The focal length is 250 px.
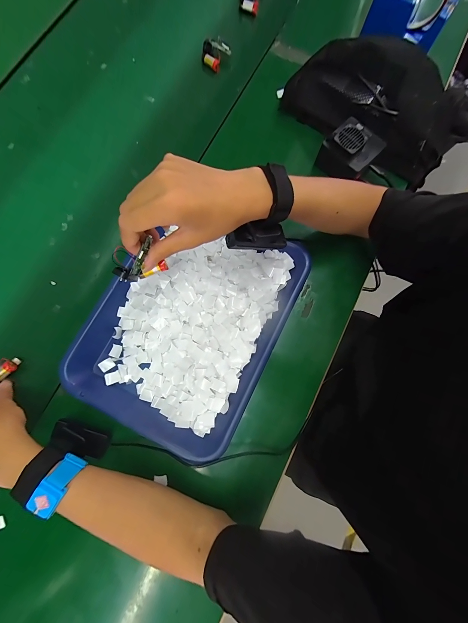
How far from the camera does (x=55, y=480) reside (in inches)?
10.25

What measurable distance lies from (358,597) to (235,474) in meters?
0.193

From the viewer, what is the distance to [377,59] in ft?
1.260

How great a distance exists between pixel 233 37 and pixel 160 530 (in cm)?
80.2

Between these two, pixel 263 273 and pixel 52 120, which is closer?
pixel 263 273

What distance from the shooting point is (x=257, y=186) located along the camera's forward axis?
0.805 feet

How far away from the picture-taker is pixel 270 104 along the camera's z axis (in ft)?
1.598

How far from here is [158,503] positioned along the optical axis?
29.0 centimetres

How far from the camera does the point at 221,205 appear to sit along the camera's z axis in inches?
8.91

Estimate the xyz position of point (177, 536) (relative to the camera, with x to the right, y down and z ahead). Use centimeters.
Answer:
(-6.1, 24.2, 27.0)

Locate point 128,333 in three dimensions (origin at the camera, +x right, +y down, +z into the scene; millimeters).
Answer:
(-158, 33, 377)

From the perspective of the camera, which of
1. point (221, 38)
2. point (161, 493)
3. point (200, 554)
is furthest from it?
point (221, 38)

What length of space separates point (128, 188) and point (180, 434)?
15.96 inches

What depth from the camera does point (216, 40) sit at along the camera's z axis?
47.9 centimetres

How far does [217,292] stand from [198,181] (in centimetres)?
18.1

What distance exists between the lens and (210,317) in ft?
1.227

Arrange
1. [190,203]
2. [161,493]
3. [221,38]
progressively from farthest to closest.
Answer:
[221,38]
[161,493]
[190,203]

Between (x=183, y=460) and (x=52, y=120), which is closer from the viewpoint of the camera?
(x=183, y=460)

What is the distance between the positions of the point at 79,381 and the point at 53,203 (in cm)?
30.4

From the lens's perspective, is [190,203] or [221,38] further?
[221,38]

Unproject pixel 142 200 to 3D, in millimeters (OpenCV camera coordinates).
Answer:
(-76, -92, 208)

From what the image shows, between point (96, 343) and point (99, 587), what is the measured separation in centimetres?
31.3

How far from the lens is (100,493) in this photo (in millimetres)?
283
